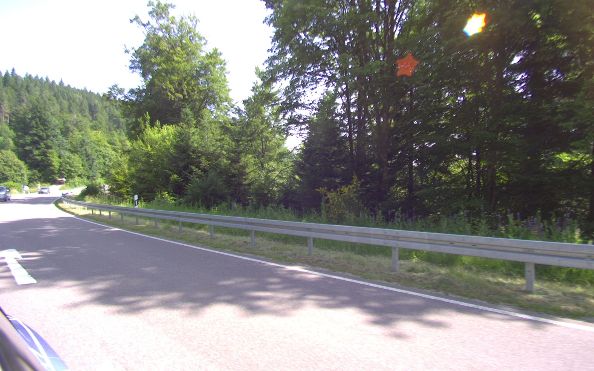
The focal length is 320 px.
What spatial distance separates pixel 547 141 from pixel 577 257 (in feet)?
30.4

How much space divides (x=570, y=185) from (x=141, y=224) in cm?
1628

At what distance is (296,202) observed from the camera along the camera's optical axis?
19.7 m

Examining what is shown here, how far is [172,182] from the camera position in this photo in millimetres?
26256

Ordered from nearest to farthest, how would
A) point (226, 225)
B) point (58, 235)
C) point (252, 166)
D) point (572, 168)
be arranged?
1. point (226, 225)
2. point (58, 235)
3. point (572, 168)
4. point (252, 166)

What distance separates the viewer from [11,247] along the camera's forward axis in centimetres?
893

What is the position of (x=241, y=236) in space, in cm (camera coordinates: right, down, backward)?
(-197, 176, -1126)

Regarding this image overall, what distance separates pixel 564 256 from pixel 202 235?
9.11 metres

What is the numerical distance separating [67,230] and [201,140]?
42.0 feet

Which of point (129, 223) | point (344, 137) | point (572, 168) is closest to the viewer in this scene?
point (572, 168)

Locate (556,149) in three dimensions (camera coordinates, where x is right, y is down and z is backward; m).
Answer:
(8.95, -1.20, -11.19)

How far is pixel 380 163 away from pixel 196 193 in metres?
10.8

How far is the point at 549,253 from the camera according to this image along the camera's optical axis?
440cm

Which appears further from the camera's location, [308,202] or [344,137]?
[344,137]

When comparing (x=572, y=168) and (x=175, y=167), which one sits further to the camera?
(x=175, y=167)

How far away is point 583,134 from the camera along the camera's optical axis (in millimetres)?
11034

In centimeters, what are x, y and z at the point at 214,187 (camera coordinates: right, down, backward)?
(-511, 13, -1956)

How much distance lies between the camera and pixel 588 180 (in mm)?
9937

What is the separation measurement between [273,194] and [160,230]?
7.96 m

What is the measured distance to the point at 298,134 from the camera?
14.0m

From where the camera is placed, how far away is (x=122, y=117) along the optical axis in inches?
1446

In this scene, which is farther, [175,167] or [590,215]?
[175,167]

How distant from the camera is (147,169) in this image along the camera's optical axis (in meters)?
28.6
